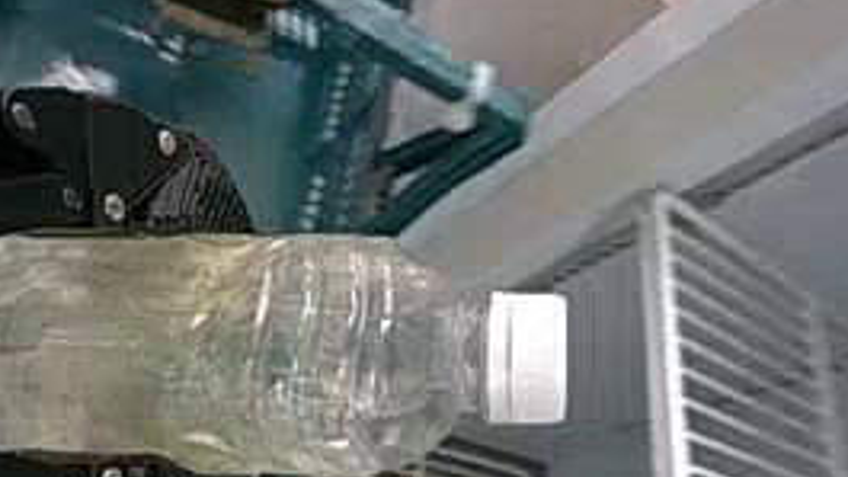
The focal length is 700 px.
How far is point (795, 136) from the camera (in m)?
0.354
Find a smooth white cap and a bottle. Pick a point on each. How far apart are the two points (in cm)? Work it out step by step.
Smooth white cap: at (526, 318), depth ≈ 14.9 cm
Bottle: at (241, 353), depth ≈ 13.7 cm
Gap across the image ≈ 5.7 cm
Depth gap = 14.9 - 13.7 = 1.2 cm
Straight-line distance = sqrt(gap across the image^2 + depth gap^2) = sqrt(5.7^2 + 1.2^2) = 5.8 cm
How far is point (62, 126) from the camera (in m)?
0.123
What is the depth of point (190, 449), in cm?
14.4
